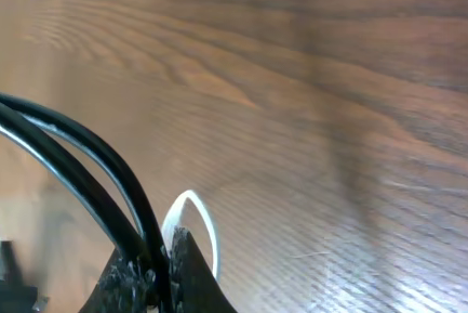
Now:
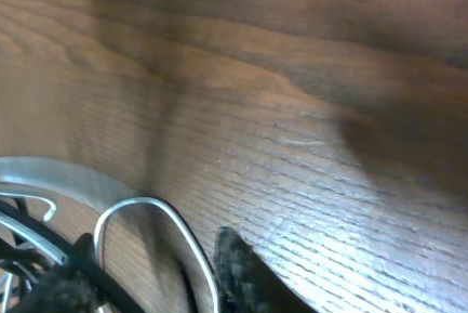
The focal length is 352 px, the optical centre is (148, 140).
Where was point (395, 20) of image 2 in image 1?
out of view
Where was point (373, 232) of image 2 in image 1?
out of view
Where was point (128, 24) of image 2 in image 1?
[232, 52]
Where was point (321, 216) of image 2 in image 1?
[420, 261]
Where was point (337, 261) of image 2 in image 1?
[435, 311]
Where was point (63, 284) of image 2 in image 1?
on the gripper
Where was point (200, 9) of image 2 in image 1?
[310, 46]
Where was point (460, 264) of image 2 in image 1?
out of view
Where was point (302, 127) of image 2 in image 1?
[408, 171]
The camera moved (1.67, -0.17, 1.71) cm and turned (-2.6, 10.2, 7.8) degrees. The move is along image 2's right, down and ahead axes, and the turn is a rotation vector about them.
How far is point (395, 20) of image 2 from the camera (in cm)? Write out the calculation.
Match in image 1: out of view, so can't triangulate
Estimated depth ≈ 10.7 cm
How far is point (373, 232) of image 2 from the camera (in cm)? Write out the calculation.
Match in image 1: out of view, so can't triangulate
Estimated depth ≈ 11.3 cm
